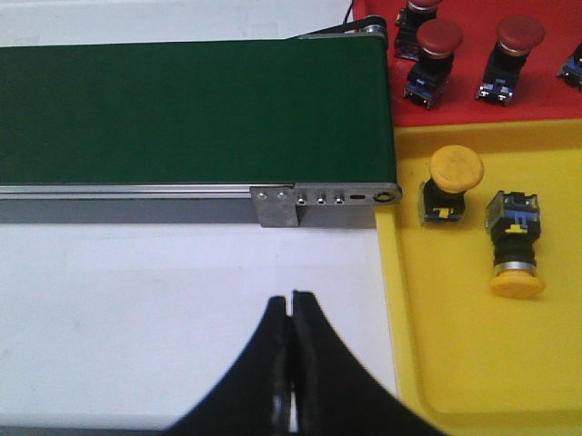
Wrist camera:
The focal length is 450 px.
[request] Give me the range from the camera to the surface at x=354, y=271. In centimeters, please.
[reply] about 37.7 centimeters
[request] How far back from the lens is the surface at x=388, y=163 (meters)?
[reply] about 0.340 meters
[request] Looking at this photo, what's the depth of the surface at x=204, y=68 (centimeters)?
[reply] about 39.7 centimeters
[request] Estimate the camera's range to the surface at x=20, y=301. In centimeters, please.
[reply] about 38.7 centimeters
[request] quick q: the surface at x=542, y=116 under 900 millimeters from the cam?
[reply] yes
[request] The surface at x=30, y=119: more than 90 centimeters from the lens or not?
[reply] no
